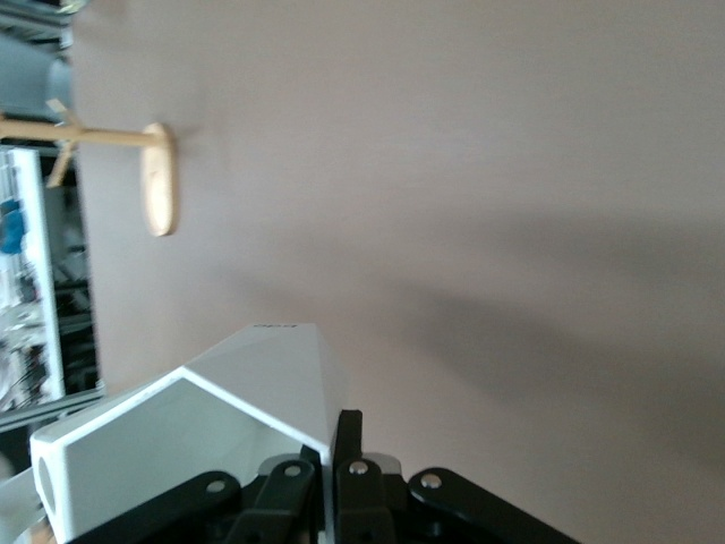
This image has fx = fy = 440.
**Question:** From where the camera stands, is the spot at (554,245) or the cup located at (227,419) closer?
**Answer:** the cup located at (227,419)

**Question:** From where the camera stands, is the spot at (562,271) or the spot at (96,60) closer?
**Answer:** the spot at (562,271)

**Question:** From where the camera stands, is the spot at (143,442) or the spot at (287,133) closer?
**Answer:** the spot at (143,442)

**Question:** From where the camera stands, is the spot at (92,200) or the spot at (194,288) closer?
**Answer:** the spot at (194,288)

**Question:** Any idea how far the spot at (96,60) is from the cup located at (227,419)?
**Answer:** 49.6 inches

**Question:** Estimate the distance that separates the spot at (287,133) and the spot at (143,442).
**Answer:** 18.0 inches

